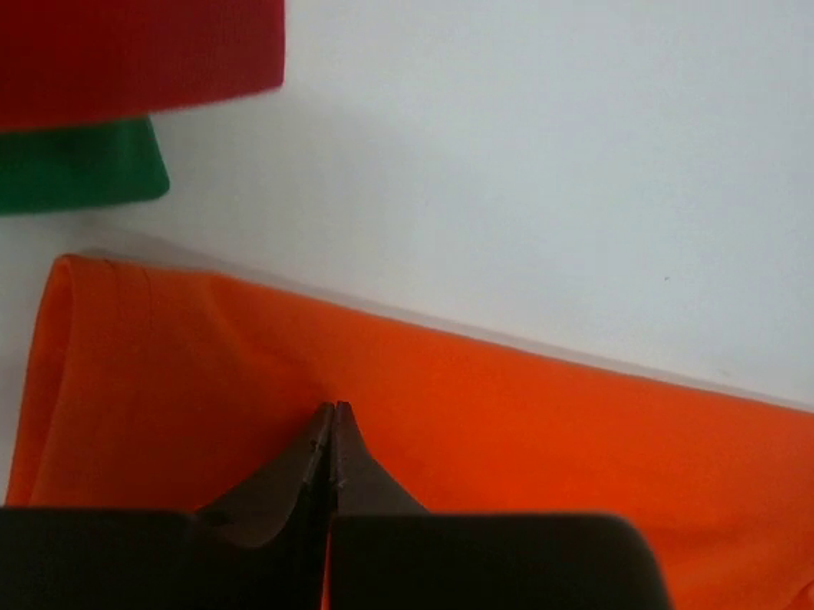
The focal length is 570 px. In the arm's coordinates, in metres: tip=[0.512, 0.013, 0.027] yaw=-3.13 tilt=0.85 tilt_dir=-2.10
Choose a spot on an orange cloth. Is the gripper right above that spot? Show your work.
Orange cloth: at (171, 379)
Spot straight below the gripper: (317, 405)
Gap right in the image ≈ -0.040 m
Gap up in the image ≈ 0.012 m
Image right, in the arm's axes = (cos(yaw), sin(yaw)) = (cos(-3.13), sin(-3.13)) = (-1.000, -0.012)
Image up, in the arm's axes = (-sin(yaw), cos(yaw)) = (0.012, -1.000)
Move = gap right · image right + gap up · image up = -0.040 · (-1.000, -0.012) + 0.012 · (0.012, -1.000) = (0.040, -0.012) m
New position = tip + move = (0.512, 0.013) + (0.040, -0.012) = (0.552, 0.001) m
Distance to move = √(0.040² + (-0.012)²) = 0.042 m
Lined up (within 0.02 m)? 0.042 ≥ 0.02, so no
